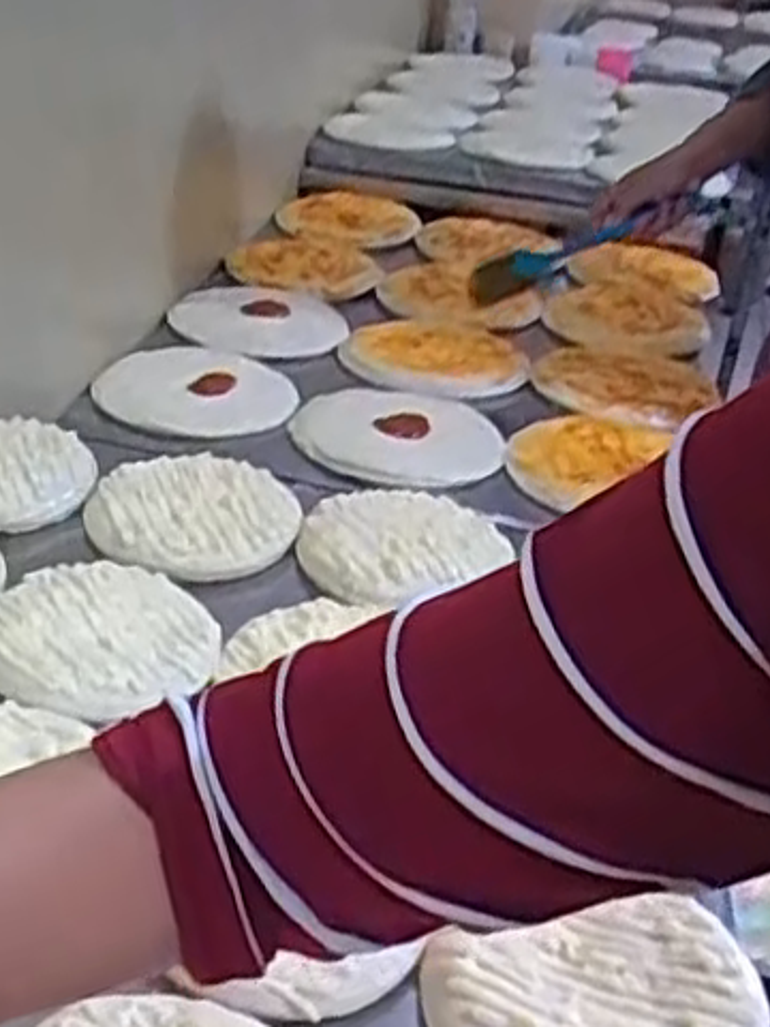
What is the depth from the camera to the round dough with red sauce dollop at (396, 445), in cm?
127.1
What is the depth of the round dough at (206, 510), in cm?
93.6
